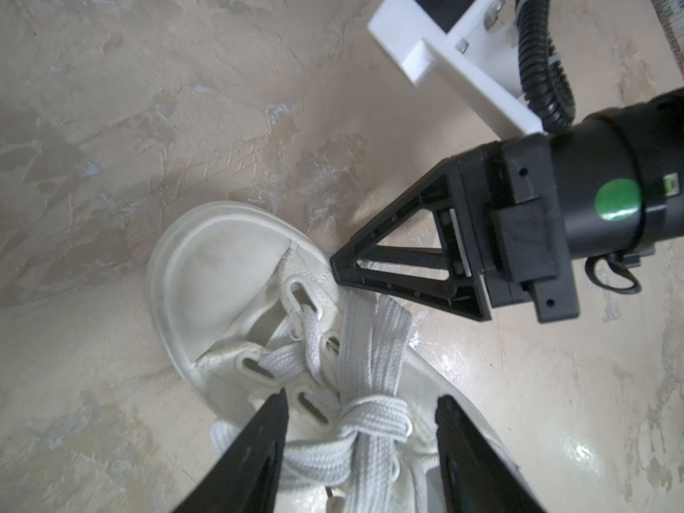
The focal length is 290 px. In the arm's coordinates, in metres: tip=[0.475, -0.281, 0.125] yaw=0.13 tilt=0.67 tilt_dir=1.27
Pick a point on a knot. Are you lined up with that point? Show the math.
Knot: pixel (376, 415)
Where the gripper would land if lowered vertically: (331, 379)
Error right in the picture ≈ 0.015 m
Error up in the picture ≈ -0.010 m
Picture right, in the arm's axes = (cos(yaw), sin(yaw)) = (cos(0.13), sin(0.13)) = (0.992, 0.130)
Picture up, in the arm's axes = (-sin(yaw), cos(yaw)) = (-0.130, 0.992)
Move = error right · picture right + error up · picture up = 0.015 · (0.992, 0.130) + (-0.010) · (-0.130, 0.992) = (0.016, -0.008) m
Goal = tip + move = (0.475, -0.281) + (0.016, -0.008) = (0.491, -0.289) m
Length of the move = √(0.016² + (-0.008)²) = 0.018 m
Lined up (within 0.02 m)? 0.018 < 0.02, so yes
